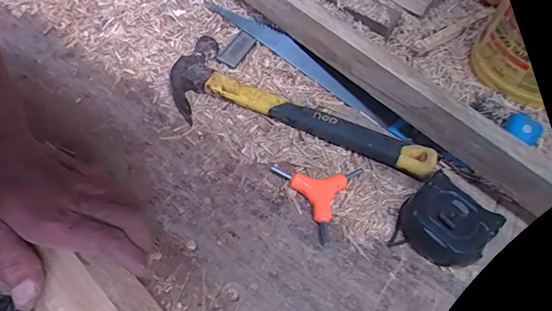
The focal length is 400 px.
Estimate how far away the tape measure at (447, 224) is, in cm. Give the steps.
Opposite edges: (405, 200), (481, 257)
Physical size ≈ 9.7 cm
Apparent size = √((481 - 405)² + (257 - 200)²) = 95 px
Distance = focal length × physical size / apparent size = 400 × 9.7 / 95 = 40.8 cm
